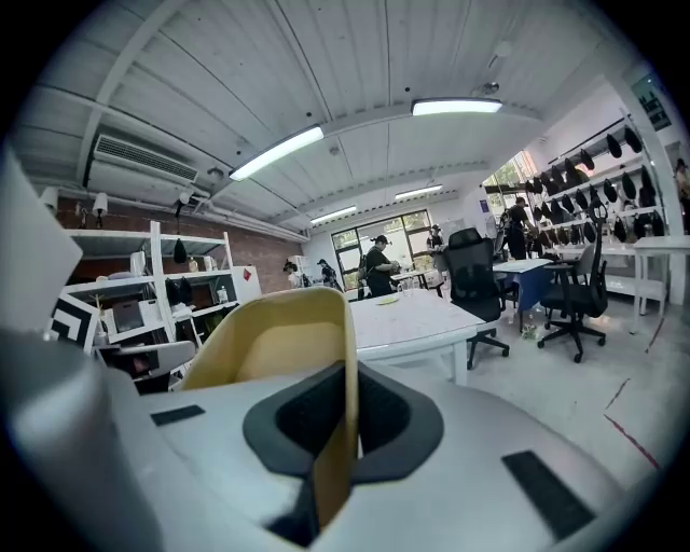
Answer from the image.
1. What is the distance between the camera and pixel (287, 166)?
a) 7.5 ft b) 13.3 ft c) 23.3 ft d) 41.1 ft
a) 7.5 ft
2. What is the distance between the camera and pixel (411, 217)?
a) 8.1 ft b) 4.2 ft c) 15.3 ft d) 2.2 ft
c) 15.3 ft
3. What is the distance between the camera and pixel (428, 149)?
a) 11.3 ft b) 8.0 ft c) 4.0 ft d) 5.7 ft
b) 8.0 ft
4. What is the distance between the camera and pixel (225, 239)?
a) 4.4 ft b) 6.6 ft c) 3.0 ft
b) 6.6 ft
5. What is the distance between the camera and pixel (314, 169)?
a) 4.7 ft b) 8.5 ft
b) 8.5 ft
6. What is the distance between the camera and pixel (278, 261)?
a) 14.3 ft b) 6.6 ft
a) 14.3 ft
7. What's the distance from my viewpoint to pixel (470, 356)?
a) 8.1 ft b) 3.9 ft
b) 3.9 ft
